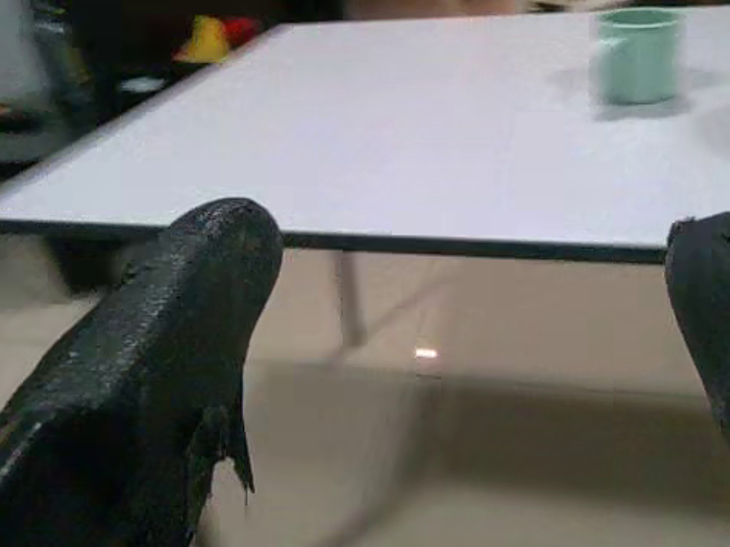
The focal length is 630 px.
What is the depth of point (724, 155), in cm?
46.9
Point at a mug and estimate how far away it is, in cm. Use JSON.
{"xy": [637, 48], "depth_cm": 55.3}
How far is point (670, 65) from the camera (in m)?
0.56
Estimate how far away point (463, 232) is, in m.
0.41
